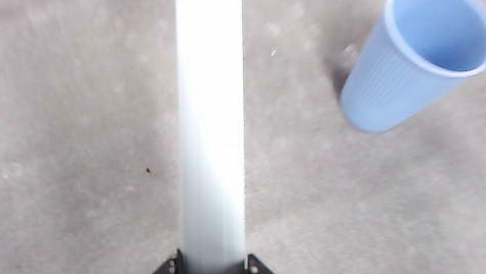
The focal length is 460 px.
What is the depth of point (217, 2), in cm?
11.7
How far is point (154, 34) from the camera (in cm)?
41.6
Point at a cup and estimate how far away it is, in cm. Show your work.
Pixel: (434, 38)
Opposite edges: (383, 10), (438, 96)
Apparent size = sqrt((438 - 383)**2 + (96 - 10)**2) = 102 px
True size ~ 7.5 cm
Depth = focal length * true size / apparent size = 460 * 7.5 / 102 = 33.8 cm
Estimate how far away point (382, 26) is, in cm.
32.7
